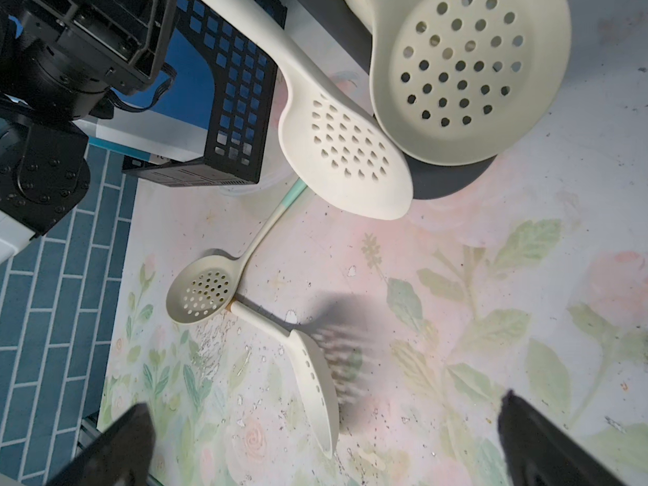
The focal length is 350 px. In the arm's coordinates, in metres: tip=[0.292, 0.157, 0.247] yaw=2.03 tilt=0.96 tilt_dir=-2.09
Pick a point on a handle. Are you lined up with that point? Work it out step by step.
Handle: at (237, 307)
Spot straight below the gripper: (512, 359)
Offset right in the image ≈ -0.316 m
Offset up in the image ≈ 0.042 m
Image right, in the arm's axes = (cos(yaw), sin(yaw)) = (cos(2.03), sin(2.03)) = (-0.443, 0.896)
Image up, in the arm's axes = (-sin(yaw), cos(yaw)) = (-0.896, -0.443)
Move = offset right × image right + offset up × image up = -0.316 × (-0.443, 0.896) + 0.042 × (-0.896, -0.443) = (0.102, -0.302) m
Goal = tip + move = (0.292, 0.157) + (0.102, -0.302) = (0.394, -0.145) m
Length of the move = √(0.102² + (-0.302)²) = 0.319 m
Lined up (within 0.02 m)? 0.319 ≥ 0.02, so no
